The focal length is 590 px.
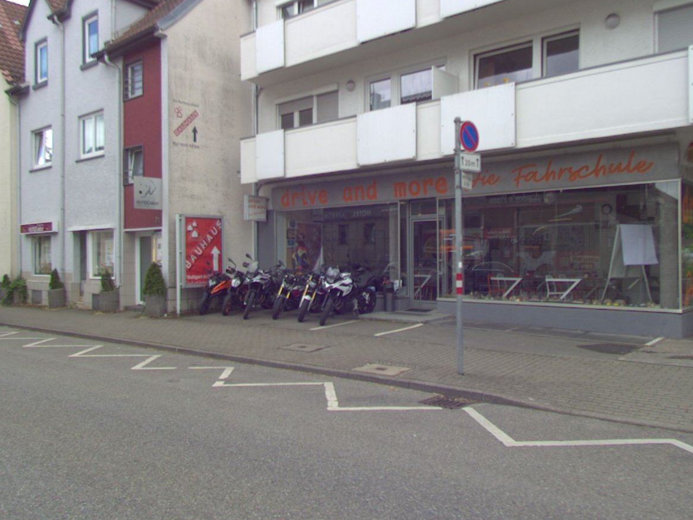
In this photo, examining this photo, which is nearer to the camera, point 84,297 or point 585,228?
point 585,228

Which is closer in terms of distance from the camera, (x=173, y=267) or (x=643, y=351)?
(x=643, y=351)

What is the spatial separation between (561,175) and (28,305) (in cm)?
1810

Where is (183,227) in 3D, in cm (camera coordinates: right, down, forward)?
(-418, -81, 1506)

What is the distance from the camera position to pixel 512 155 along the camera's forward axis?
11705 millimetres

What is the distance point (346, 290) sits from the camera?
1272 cm

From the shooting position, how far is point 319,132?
1402 cm

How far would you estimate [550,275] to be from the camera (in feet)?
50.5

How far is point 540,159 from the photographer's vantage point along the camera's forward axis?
38.4ft

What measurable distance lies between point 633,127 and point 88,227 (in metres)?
15.1

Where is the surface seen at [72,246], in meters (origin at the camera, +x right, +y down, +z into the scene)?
(-8.71, -0.41, 18.74)

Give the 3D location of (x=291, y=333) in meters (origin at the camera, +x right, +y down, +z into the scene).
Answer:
(-1.11, 1.42, 11.92)

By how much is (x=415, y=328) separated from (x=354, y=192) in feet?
13.8

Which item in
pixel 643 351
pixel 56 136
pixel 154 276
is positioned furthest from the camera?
pixel 56 136

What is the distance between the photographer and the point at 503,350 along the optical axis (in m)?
9.46

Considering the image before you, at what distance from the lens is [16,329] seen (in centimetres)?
1515

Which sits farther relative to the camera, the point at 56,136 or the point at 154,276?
the point at 56,136

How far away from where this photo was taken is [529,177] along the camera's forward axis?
11877mm

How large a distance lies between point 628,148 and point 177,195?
10.6 metres

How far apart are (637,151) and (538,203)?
13.4ft

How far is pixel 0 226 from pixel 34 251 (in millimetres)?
2194

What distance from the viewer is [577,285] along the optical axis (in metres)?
14.5

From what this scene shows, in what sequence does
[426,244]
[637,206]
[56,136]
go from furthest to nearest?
[426,244], [56,136], [637,206]
